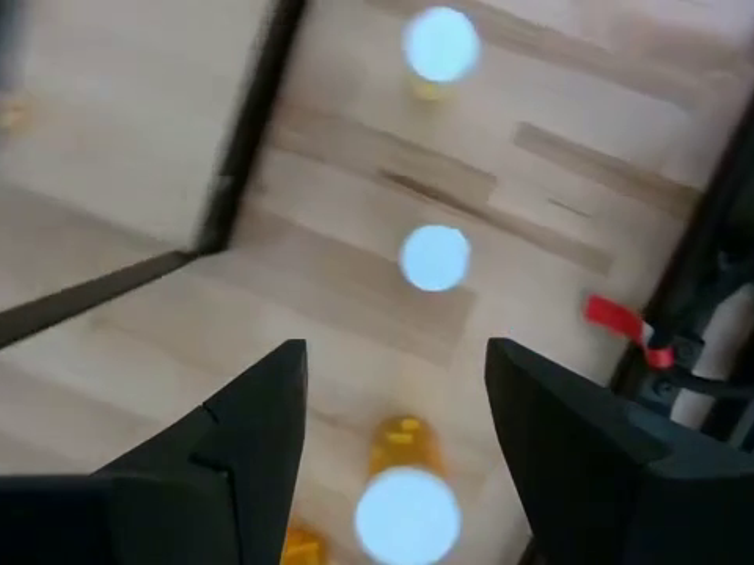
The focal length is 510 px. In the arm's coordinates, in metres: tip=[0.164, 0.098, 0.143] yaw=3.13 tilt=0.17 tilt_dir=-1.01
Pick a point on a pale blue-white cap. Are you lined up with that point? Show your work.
Pale blue-white cap: at (442, 36)
Going straight down, the gripper lands at: (407, 272)
Error right in the image: about 0.011 m
Error up in the image: about 0.087 m
Image right, in the arm's axes = (cos(yaw), sin(yaw)) = (cos(3.13), sin(3.13)) = (-1.000, 0.012)
Image up, in the arm's axes = (-sin(yaw), cos(yaw)) = (-0.012, -1.000)
Move = error right * image right + error up * image up = 0.011 * (-1.000, 0.012) + 0.087 * (-0.012, -1.000) = (-0.012, -0.087) m
Target = tip + move = (0.164, 0.098) + (-0.012, -0.087) = (0.152, 0.011) m
Distance to move = sqrt((-0.012)^2 + (-0.087)^2) = 0.088 m
Lined up (within 0.02 m)? 0.088 >= 0.02, so no
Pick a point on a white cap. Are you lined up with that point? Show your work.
White cap: at (406, 509)
Going straight down, the gripper lands at: (407, 272)
Error right in the image: about 0.002 m
Error up in the image: about -0.104 m
Image right, in the arm's axes = (cos(yaw), sin(yaw)) = (cos(3.13), sin(3.13)) = (-1.000, 0.012)
Image up, in the arm's axes = (-sin(yaw), cos(yaw)) = (-0.012, -1.000)
Move = error right * image right + error up * image up = 0.002 * (-1.000, 0.012) + (-0.104) * (-0.012, -1.000) = (-0.001, 0.104) m
Target = tip + move = (0.164, 0.098) + (-0.001, 0.104) = (0.163, 0.202) m
Distance to move = sqrt((-0.001)^2 + 0.104^2) = 0.104 m
Lined up (within 0.02 m)? 0.104 >= 0.02, so no
